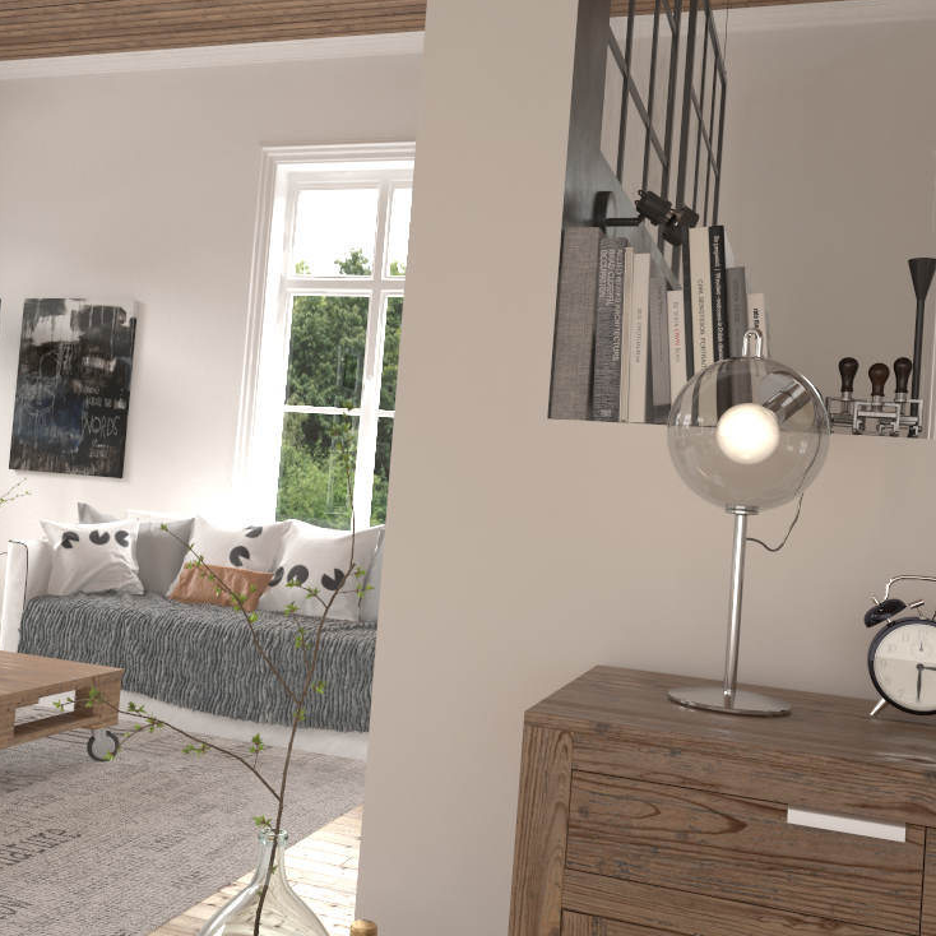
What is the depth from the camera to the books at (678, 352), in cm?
159.9
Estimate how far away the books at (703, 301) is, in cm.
162.5
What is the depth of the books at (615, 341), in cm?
166.2
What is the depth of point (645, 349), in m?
1.64
